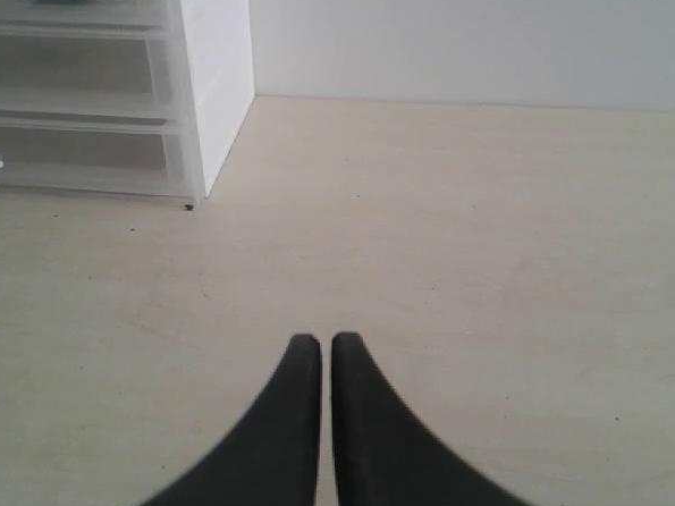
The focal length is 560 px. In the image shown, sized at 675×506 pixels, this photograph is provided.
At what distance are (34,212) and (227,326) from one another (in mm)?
219

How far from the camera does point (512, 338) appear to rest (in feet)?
1.197

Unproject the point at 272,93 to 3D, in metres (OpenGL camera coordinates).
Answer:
(-0.078, 0.192, -0.663)

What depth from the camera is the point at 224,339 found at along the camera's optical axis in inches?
14.10

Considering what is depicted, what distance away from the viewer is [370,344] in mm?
357

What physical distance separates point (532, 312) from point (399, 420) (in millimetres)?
324

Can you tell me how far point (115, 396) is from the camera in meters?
0.323

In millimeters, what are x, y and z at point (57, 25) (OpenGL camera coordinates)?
(-201, 163, -393)

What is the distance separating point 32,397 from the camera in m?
0.321

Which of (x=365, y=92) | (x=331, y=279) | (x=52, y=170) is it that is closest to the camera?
(x=331, y=279)

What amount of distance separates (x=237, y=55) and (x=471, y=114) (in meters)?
0.269

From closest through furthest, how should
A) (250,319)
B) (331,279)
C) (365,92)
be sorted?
(250,319) → (331,279) → (365,92)

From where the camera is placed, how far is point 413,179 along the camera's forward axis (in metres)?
0.519

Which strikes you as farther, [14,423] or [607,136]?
[607,136]

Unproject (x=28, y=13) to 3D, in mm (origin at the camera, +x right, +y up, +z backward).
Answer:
(-221, 172, -393)

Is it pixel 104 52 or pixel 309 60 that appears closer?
pixel 104 52

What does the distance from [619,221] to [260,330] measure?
1.028 ft

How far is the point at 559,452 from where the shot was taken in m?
0.303

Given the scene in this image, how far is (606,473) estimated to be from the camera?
0.963ft

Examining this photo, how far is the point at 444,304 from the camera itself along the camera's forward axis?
1.272 feet

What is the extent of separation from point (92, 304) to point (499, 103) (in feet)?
1.618

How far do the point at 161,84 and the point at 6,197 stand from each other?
18.2 cm
